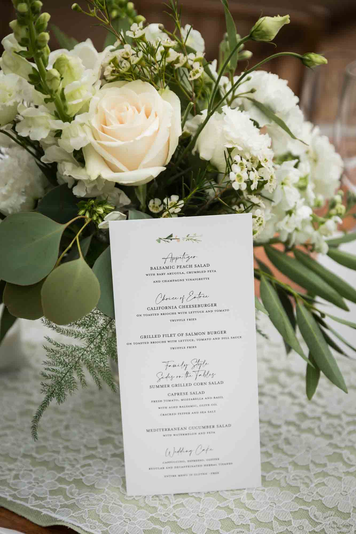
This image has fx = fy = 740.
Q: Tell me the distance from the camera to the surface at (134, 279). No need to be exact. Say it as you would aloud.
A: fifty-three centimetres
Q: From the camera, how far is the eucalyptus leaf at (319, 347)? No need to be exact. Say it as you would aloud.
A: fifty-eight centimetres
Q: What's the camera depth reading for the white paper menu? No need to be exact. Say it as you would aloud.
A: fifty-five centimetres
